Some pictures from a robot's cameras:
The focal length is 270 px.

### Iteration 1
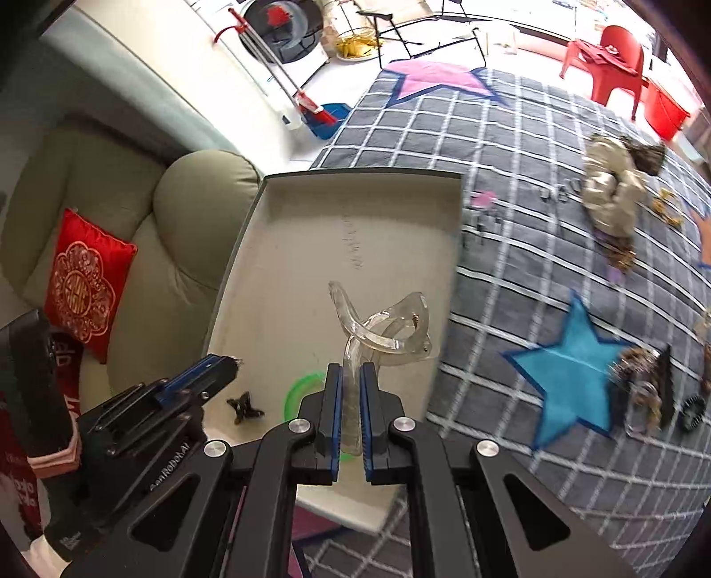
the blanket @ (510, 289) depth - 192 mm
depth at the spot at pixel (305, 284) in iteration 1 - 254 mm
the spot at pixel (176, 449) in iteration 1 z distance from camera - 101 mm

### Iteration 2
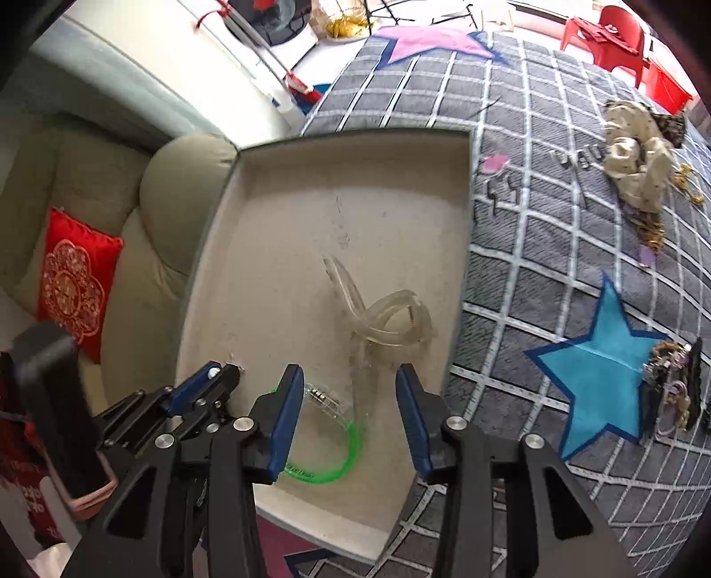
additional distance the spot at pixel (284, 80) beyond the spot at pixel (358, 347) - 649 mm
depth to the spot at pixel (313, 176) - 216 mm
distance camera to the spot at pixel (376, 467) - 158 mm
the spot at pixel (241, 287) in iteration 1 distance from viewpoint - 274 mm
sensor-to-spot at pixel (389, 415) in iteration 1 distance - 83 mm
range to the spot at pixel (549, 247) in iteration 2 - 145 mm
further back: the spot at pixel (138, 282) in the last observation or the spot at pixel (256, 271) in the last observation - the spot at pixel (138, 282) in the last observation
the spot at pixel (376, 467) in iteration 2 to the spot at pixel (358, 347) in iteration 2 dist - 84 mm
